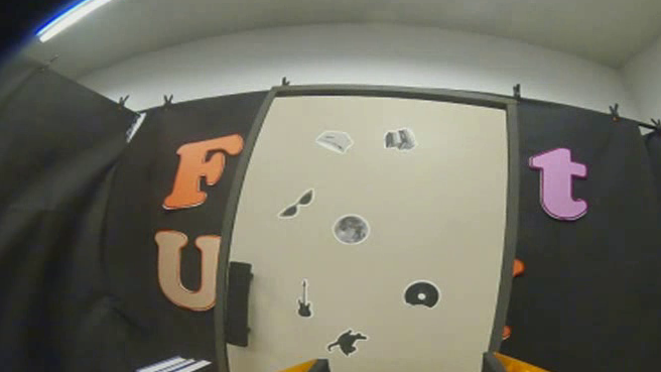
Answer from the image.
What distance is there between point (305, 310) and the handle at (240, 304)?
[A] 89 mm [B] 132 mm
A

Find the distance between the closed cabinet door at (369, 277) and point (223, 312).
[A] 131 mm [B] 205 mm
B

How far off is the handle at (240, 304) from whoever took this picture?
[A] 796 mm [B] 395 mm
B

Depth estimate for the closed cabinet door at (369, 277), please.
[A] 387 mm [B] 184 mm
A

